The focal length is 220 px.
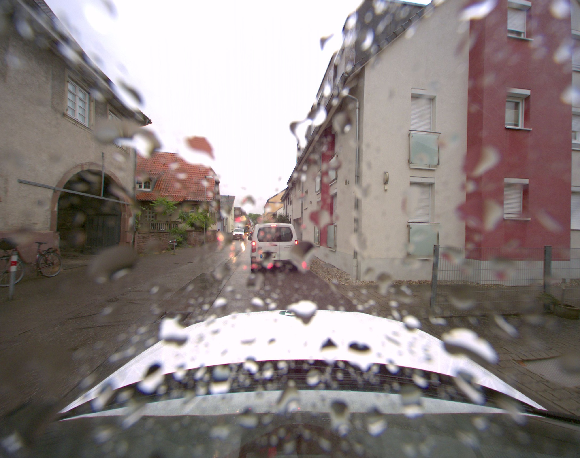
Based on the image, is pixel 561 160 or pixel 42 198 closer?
pixel 42 198

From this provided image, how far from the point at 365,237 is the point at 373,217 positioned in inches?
26.2

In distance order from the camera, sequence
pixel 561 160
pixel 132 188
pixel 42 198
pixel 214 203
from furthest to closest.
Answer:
pixel 214 203 → pixel 132 188 → pixel 561 160 → pixel 42 198

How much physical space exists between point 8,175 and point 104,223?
17.5ft

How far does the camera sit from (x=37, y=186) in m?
6.19

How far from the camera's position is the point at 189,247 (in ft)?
56.6

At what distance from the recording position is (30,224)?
605cm

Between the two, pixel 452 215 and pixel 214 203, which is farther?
pixel 214 203

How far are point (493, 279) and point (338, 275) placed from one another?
4688 millimetres

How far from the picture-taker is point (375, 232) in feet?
22.1

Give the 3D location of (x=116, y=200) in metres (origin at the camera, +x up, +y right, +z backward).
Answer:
(1.21, -8.02, -9.78)

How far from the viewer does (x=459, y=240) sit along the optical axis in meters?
7.14

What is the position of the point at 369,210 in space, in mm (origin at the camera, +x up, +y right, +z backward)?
(520, 2339, -6696)

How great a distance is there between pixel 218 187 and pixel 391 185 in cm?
2543

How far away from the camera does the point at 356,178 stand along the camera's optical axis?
685cm

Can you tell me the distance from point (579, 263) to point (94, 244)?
19.8 meters

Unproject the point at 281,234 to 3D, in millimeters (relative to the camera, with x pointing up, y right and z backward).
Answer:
(-256, -457, -7840)

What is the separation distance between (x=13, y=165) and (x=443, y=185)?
1218 centimetres

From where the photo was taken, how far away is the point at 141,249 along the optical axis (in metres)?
11.8

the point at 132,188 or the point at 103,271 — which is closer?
the point at 103,271

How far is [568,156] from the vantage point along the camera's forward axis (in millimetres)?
7074

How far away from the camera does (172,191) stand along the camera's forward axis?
21106 millimetres

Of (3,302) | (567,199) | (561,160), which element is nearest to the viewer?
(3,302)
